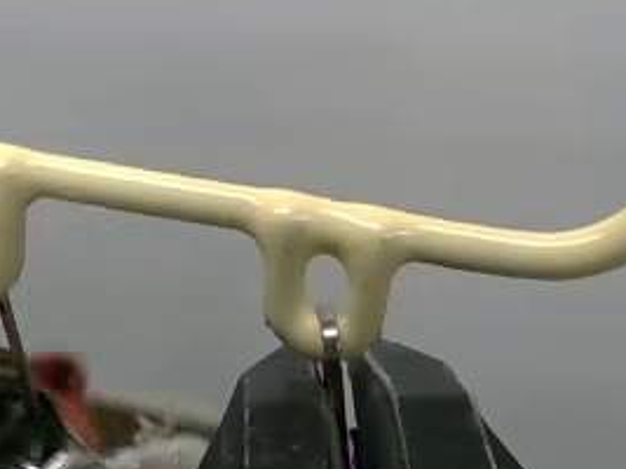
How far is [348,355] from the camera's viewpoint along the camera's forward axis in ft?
0.314

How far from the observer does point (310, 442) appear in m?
0.076

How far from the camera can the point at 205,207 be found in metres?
0.102

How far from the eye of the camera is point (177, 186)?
98 mm

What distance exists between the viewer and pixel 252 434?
0.251ft

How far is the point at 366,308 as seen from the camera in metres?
0.096

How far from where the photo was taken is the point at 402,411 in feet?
0.262

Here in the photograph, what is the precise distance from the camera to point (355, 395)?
0.090 meters

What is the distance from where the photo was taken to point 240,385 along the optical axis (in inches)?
3.33
